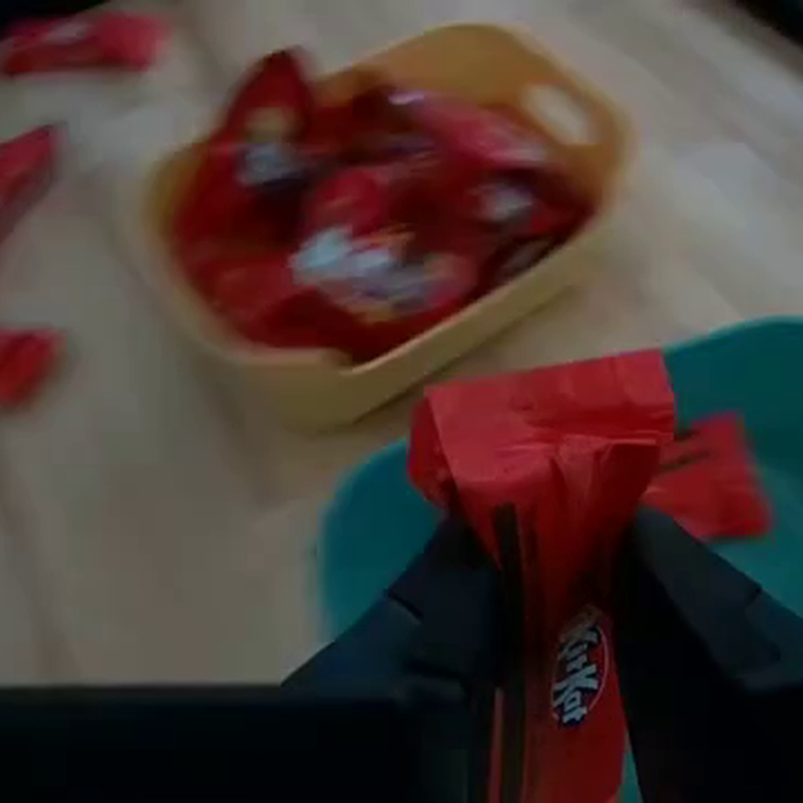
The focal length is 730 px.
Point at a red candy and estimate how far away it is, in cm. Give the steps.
Position in the image: (110, 41)
Edge pixels: (0, 45), (162, 39)
Size in pixels = √((162 - 0)² + (45 - 39)²) = 162 px
Physical size ≈ 8.4 cm
Distance = focal length × physical size / size in pixels = 730 × 8.4 / 162 = 37.9 cm
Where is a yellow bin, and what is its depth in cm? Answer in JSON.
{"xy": [482, 63], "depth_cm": 27.2}
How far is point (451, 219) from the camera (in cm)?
23.7
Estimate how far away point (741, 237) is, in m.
0.286
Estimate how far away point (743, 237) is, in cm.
28.6
